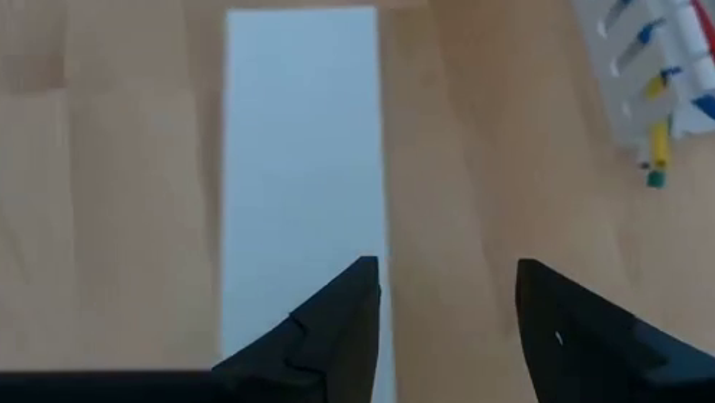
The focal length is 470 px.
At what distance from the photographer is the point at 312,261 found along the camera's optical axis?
5.48 inches

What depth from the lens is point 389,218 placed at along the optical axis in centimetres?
14.0

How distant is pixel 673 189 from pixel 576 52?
5.3 centimetres

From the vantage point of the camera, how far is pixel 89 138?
0.523ft

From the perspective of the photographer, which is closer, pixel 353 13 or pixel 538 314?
pixel 538 314

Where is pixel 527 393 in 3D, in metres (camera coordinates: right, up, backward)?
(0.046, -0.052, -0.122)

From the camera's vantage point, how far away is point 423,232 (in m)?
0.137

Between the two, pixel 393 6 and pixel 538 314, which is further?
pixel 393 6

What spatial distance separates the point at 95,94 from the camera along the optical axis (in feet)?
0.537

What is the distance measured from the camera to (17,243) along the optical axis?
0.501 ft

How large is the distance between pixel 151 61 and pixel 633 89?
0.159 metres

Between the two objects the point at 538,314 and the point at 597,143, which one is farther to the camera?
the point at 597,143

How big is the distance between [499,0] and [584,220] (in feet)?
0.262

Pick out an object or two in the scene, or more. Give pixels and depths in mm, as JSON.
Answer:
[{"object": "yellow marker", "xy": [662, 156], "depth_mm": 133}]

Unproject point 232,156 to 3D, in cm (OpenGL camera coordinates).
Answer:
(-3.9, 1.4, -15.2)

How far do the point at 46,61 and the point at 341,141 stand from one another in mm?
109

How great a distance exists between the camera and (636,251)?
0.128 metres

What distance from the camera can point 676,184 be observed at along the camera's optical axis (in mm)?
131
